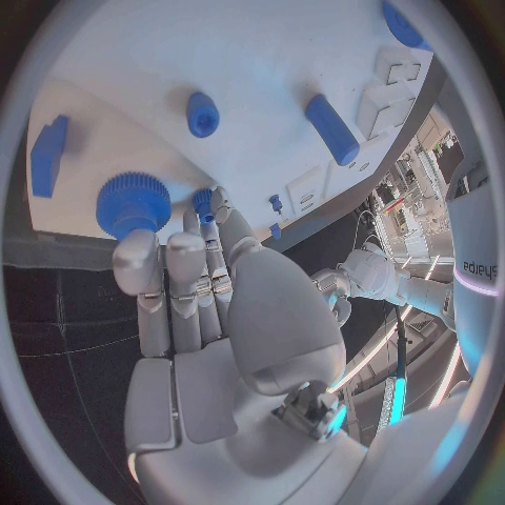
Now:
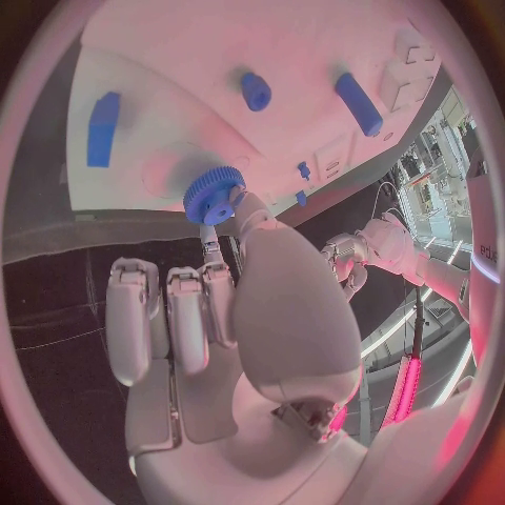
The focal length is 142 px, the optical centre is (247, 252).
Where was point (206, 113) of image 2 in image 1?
[153, 139]
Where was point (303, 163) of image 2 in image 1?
[275, 196]
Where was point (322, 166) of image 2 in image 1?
[296, 199]
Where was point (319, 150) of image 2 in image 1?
[291, 183]
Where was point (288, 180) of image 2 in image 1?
[259, 214]
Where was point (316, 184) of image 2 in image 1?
[290, 217]
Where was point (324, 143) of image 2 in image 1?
[296, 175]
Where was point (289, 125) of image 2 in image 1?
[252, 154]
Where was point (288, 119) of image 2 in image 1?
[250, 147]
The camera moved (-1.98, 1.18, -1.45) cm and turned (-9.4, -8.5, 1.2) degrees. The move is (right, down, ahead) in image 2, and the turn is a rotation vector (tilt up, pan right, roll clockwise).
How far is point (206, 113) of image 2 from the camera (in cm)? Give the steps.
In image 1: (153, 139)
Lens distortion: too large to triangulate
Depth ≈ 7.5 cm
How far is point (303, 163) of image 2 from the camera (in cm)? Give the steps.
In image 1: (275, 196)
Lens distortion: too large to triangulate
Depth ≈ 17.9 cm
